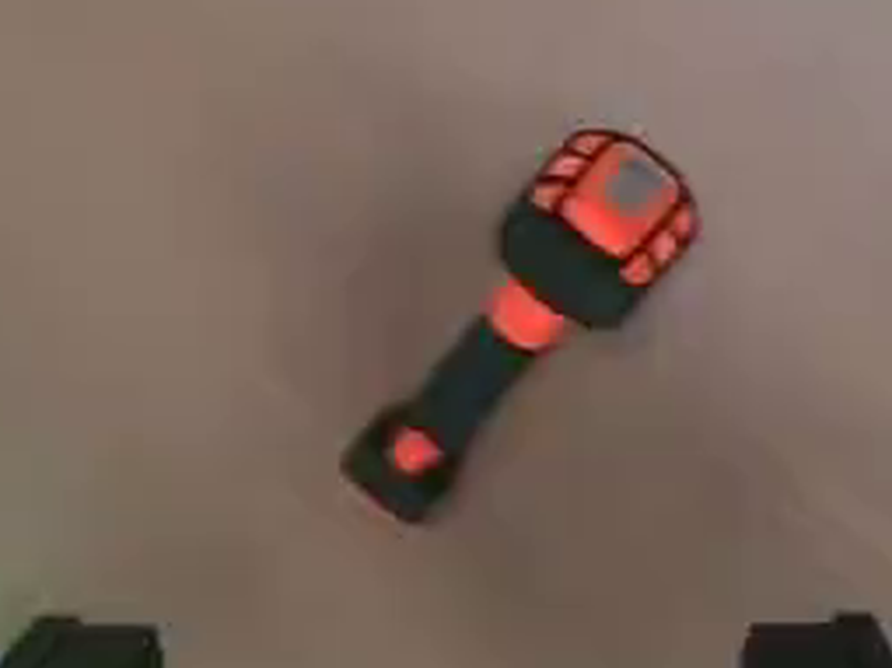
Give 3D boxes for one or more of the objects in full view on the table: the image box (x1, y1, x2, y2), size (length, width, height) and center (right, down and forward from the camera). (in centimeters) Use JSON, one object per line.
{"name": "red black toy drill", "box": [343, 129, 700, 525], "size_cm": [18.9, 6.8, 8.9], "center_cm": [3.7, -0.3, 61.0]}

